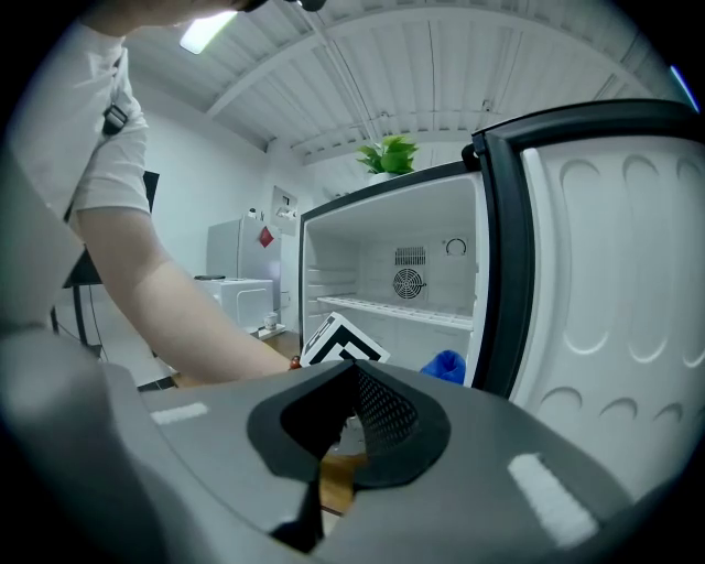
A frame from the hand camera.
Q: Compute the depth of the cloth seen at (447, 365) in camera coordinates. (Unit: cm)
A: Around 19.8 cm.
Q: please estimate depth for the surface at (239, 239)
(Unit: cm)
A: It's 117.9 cm away.
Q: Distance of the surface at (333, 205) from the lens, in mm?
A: That's 324 mm.
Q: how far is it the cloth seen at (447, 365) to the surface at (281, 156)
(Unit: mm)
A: Close to 2805 mm.
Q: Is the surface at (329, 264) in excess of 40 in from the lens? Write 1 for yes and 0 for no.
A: 0
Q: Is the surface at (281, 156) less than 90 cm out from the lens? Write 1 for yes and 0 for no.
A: 0
